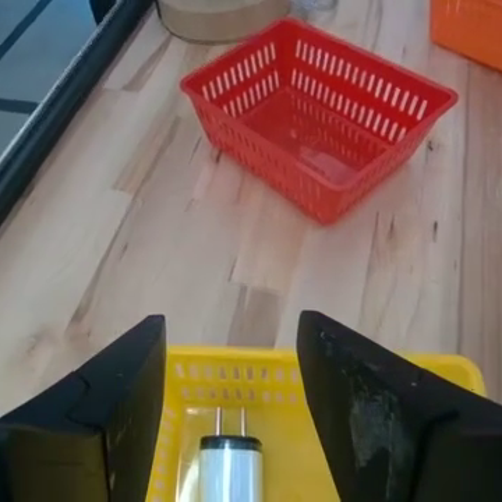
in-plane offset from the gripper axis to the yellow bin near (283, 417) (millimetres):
right 37, down 109
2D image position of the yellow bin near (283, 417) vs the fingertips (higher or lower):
lower
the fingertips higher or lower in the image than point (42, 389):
higher
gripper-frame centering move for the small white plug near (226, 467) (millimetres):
right 4, down 106
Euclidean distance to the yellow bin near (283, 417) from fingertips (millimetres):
154
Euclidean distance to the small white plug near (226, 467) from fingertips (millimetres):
124
